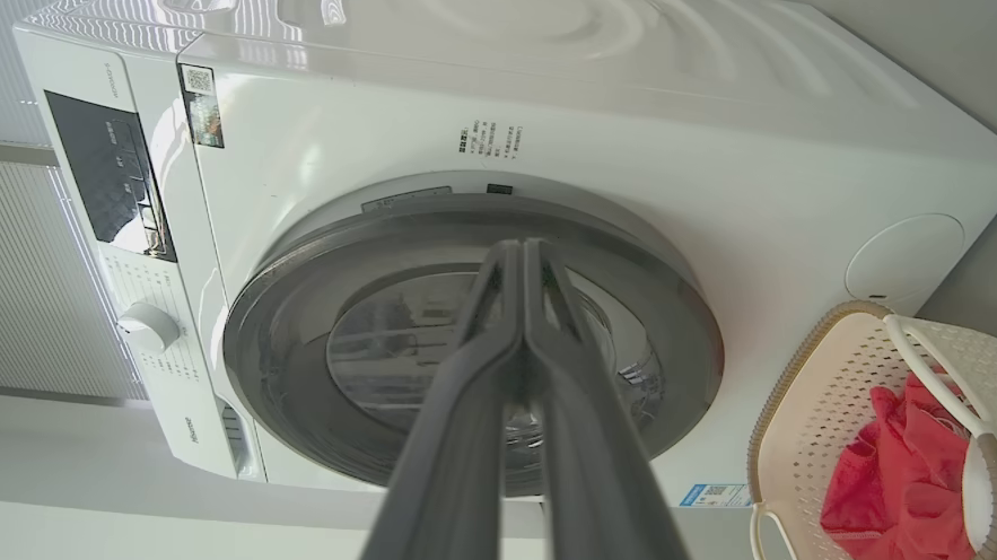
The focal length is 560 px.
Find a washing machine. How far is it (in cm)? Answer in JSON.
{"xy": [342, 104], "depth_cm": 42.0}
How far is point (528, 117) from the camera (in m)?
0.42
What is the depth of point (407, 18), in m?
0.52
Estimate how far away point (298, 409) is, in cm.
54.1
